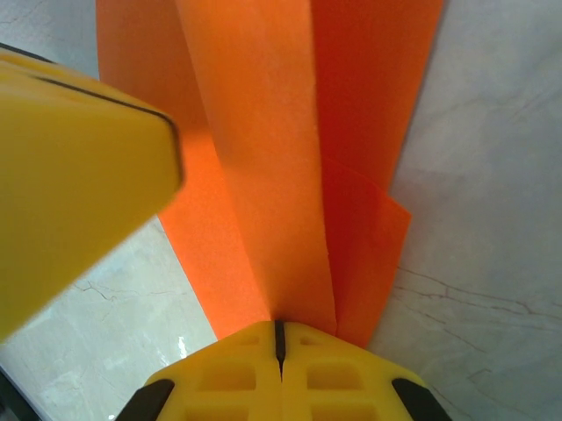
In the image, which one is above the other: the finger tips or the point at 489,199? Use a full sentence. In the image, the point at 489,199 is above the finger tips.
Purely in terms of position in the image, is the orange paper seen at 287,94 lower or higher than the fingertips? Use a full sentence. In the image, the orange paper seen at 287,94 appears higher than the fingertips.
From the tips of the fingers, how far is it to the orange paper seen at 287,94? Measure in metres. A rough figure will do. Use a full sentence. Measured at the fingertips, my distance to the orange paper seen at 287,94 is 0.06 m.
